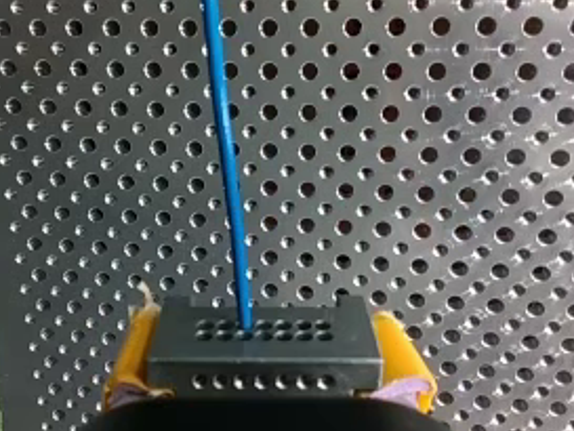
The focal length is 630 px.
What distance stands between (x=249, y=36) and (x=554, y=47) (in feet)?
0.465

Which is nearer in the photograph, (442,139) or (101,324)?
(442,139)

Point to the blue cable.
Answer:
[228,160]

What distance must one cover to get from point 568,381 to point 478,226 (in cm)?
10.5

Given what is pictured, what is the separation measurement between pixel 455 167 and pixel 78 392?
0.269m

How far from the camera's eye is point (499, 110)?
0.310 m

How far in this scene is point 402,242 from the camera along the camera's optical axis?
13.37 inches

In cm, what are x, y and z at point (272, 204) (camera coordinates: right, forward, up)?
(-0.8, 33.9, 0.6)

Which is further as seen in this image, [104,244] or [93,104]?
[104,244]

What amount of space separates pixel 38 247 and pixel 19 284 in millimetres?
29

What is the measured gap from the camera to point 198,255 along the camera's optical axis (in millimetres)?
358

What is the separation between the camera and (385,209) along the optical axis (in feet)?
1.090

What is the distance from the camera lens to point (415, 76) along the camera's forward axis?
1.015 ft

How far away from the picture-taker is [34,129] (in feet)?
1.130

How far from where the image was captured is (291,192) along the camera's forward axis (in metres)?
0.336

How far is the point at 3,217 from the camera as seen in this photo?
1.193 feet

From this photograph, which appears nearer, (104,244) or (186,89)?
(186,89)

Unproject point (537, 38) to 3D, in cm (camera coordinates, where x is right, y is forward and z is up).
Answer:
(11.3, 29.8, 8.0)

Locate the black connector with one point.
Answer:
[263, 347]
